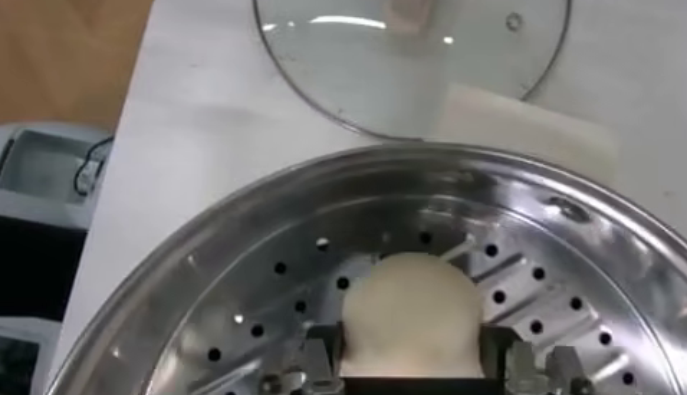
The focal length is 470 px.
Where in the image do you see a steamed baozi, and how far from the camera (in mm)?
[411,308], 227 mm

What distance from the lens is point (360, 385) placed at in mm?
160

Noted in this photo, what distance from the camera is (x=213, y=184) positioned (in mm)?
407

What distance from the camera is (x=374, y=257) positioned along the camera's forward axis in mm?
243

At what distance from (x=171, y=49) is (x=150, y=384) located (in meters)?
0.308

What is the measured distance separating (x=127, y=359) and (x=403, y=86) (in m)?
0.301

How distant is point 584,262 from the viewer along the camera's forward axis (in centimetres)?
21.8

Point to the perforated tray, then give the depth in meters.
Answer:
(224, 371), 0.239 meters

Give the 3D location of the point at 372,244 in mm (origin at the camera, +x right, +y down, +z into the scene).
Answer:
(16, 25, 244)

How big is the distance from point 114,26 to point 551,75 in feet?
4.023

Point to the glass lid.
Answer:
[355, 40]

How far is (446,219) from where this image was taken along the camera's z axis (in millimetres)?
240

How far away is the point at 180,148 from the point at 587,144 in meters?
0.328

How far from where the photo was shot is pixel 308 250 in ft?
0.806

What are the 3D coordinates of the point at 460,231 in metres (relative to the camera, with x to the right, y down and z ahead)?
(0.061, 0.018, 0.239)

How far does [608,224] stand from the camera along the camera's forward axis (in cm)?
18.0

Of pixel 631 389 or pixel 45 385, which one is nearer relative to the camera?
pixel 631 389

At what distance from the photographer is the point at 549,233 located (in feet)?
0.731

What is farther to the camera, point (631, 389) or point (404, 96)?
point (404, 96)

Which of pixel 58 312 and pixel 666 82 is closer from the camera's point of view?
pixel 666 82
